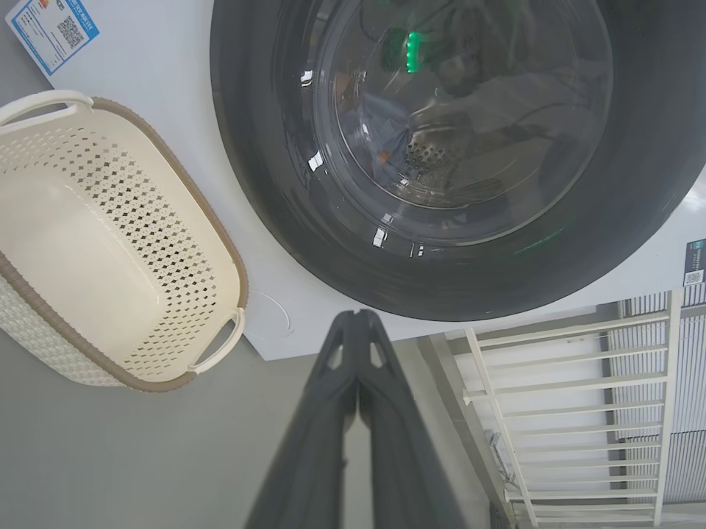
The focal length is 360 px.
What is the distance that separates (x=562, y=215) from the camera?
1.198 feet

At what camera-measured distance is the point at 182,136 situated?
1.392 ft

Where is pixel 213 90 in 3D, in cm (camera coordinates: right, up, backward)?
(-13.9, 17.4, -35.6)

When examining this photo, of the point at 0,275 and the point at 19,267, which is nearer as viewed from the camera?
the point at 0,275

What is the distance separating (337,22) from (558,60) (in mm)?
212

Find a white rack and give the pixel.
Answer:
(558,396)

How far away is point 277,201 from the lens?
0.40m

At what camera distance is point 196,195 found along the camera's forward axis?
449 mm

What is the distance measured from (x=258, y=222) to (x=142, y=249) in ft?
0.54

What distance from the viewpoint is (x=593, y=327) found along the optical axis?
1371 mm

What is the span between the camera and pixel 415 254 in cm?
42.9

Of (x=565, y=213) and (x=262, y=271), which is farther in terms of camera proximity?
(x=262, y=271)

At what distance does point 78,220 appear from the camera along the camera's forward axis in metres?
0.44

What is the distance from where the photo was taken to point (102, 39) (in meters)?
0.38

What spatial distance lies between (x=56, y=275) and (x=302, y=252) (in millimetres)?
280

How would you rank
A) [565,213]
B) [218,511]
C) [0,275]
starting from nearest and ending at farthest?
[0,275]
[565,213]
[218,511]

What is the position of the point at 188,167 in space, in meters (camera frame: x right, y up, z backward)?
(-0.202, 0.120, -0.445)

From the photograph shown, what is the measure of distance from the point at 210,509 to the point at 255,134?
1.631ft
